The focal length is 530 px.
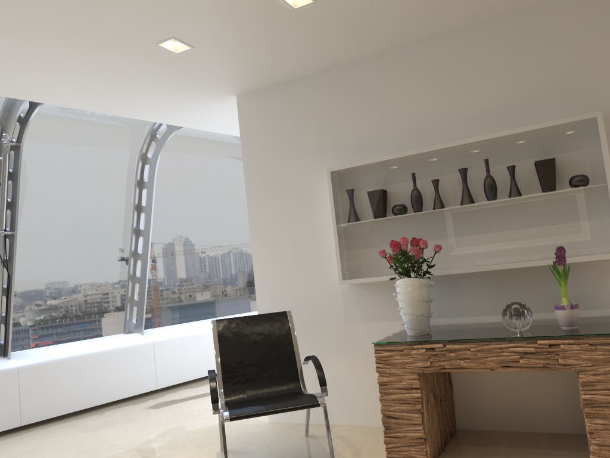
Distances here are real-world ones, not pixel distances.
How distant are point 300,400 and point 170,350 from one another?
143 inches

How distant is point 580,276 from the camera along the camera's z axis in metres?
3.47

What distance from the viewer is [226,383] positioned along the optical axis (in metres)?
3.80

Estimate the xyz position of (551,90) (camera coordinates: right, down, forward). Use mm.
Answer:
(1670, -935, 3583)

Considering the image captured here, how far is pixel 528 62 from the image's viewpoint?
3657mm

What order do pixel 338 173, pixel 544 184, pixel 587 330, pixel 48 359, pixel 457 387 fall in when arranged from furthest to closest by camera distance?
pixel 48 359 > pixel 338 173 > pixel 457 387 > pixel 544 184 > pixel 587 330

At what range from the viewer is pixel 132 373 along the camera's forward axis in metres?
6.13

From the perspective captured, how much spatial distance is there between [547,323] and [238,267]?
531 centimetres

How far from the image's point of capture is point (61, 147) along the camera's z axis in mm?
5711

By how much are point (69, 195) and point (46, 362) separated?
181 centimetres

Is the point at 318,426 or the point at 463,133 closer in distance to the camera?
the point at 463,133

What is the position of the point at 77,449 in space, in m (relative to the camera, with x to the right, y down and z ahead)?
(-1.88, 1.82, 4.36)

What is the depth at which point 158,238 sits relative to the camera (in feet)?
22.5

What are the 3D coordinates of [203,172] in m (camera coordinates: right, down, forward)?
(-1.39, -0.78, 7.22)

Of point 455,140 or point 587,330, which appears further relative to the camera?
point 455,140

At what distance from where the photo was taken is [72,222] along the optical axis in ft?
19.6

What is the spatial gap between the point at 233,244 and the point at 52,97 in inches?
152

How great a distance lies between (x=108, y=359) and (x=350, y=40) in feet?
14.2

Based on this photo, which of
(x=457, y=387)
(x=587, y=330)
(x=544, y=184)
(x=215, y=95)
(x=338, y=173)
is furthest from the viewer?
(x=215, y=95)

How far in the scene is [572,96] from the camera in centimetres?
352

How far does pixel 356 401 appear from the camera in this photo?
4183 mm

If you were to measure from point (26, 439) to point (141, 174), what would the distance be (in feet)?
10.3

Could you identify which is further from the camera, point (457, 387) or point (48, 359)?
point (48, 359)
